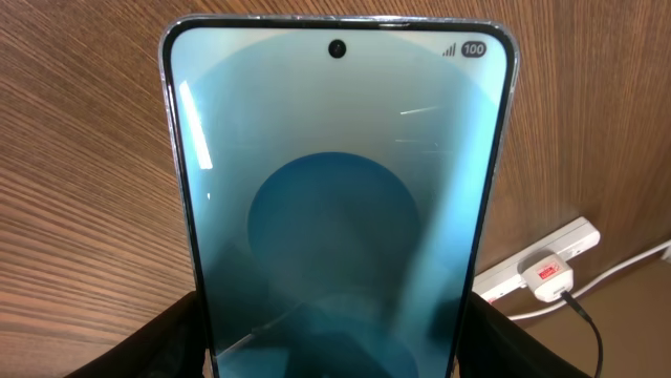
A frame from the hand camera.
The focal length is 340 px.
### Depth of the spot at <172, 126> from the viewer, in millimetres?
I'd estimate 73 millimetres.

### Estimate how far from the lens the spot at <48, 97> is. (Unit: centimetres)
Maybe 14.8 centimetres.

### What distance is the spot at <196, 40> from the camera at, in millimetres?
I'd estimate 66 millimetres.

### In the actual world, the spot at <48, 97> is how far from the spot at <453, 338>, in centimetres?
Somewhere around 18.7 centimetres.

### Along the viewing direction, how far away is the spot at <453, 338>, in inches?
Maybe 3.6 inches.

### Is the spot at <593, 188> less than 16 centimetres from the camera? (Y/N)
N.

